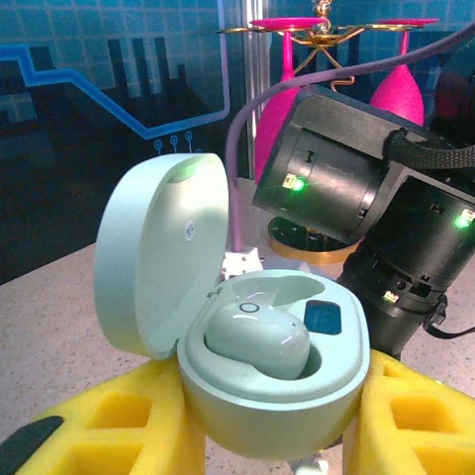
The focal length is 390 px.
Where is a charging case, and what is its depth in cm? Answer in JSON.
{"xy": [161, 239], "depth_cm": 8.5}
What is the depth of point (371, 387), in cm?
7.0
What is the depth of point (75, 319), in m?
0.463
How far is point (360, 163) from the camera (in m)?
0.185
